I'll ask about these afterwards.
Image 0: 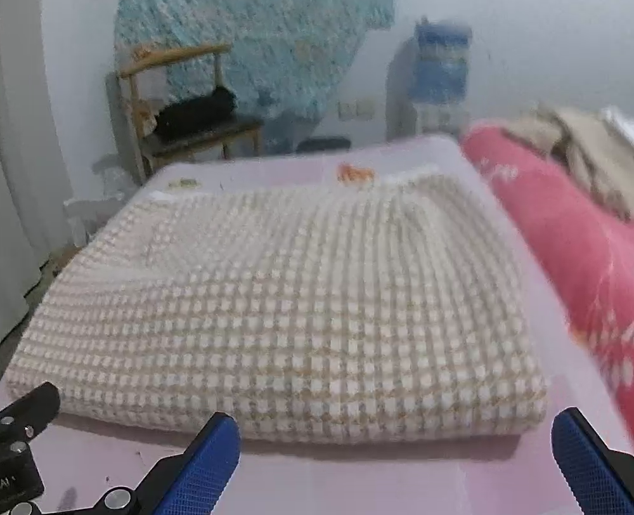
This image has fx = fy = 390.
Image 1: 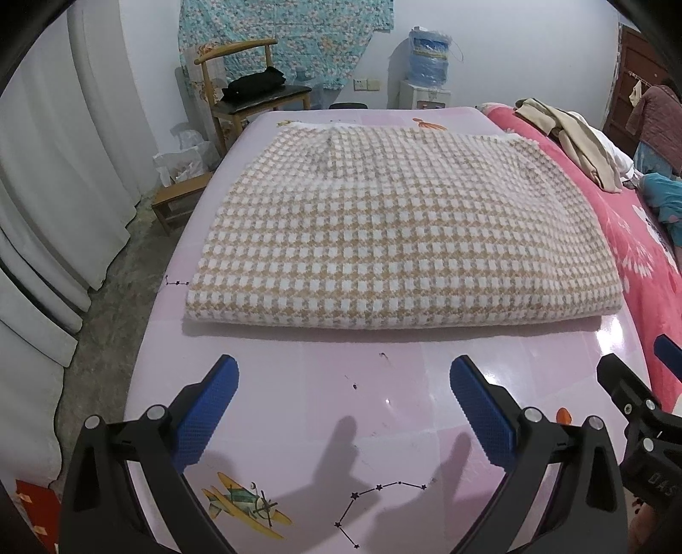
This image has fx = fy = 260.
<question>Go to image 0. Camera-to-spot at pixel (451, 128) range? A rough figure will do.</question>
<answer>around 1578mm</answer>
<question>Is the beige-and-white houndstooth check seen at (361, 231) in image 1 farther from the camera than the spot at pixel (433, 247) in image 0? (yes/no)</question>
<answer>no</answer>
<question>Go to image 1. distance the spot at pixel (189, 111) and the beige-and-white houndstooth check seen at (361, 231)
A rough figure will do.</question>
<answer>around 1796mm</answer>
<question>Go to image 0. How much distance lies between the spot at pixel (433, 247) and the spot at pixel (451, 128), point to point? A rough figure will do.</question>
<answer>around 1471mm</answer>
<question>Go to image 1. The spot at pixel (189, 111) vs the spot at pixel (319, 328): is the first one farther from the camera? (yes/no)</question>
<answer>yes</answer>
